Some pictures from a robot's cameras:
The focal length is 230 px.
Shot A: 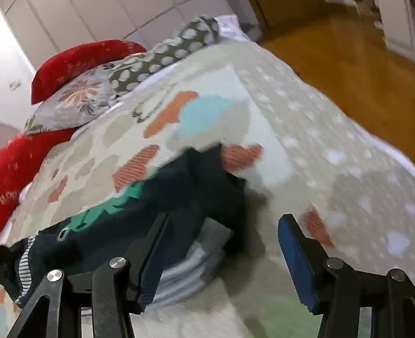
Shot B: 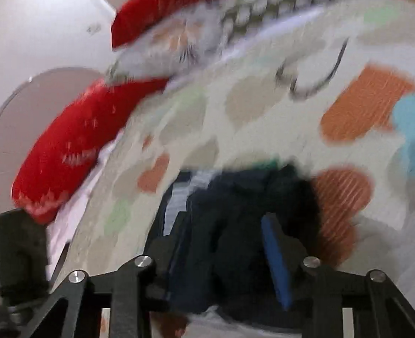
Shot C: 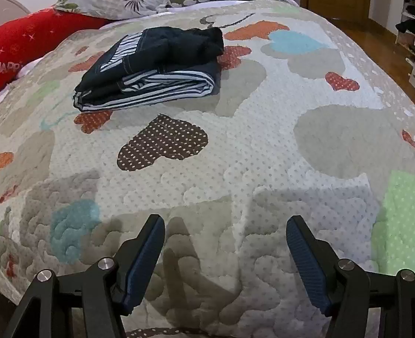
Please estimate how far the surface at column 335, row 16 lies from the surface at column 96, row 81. 304.7 centimeters
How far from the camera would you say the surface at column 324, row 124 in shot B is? 20.6 centimeters
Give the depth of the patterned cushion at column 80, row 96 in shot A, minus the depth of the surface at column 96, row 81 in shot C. 52.0 centimeters
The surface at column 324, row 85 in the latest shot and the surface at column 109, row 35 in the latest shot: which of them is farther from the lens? The surface at column 109, row 35 in the latest shot
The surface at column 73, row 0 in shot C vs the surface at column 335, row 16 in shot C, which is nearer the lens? The surface at column 73, row 0 in shot C
